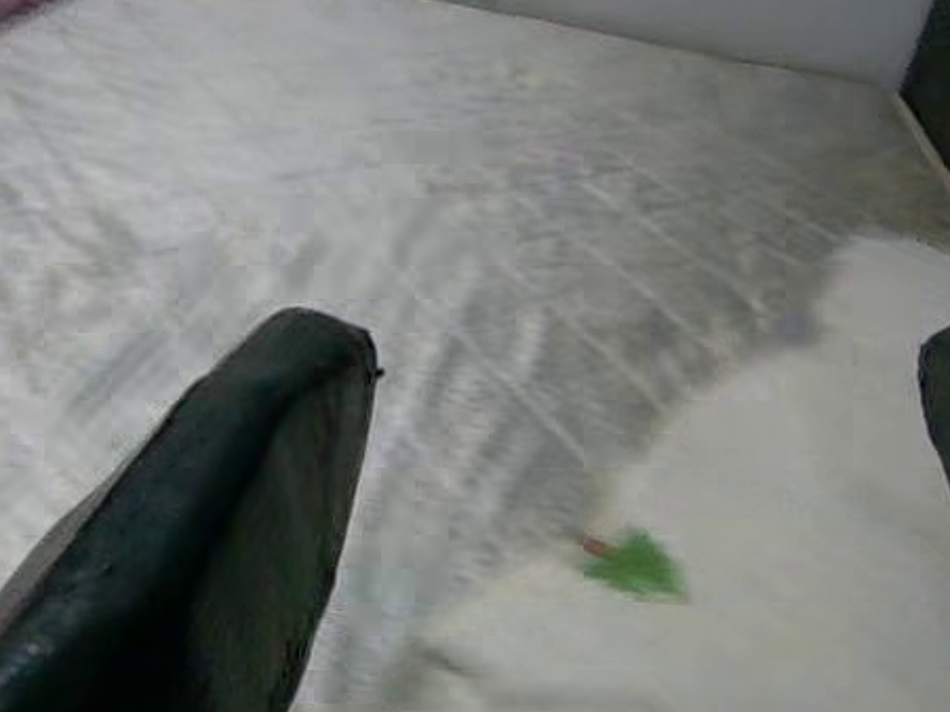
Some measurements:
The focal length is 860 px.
- Would the small green tag at <632, 567> make it through a 0.99 inches-wide passage? (Y/N)
- N
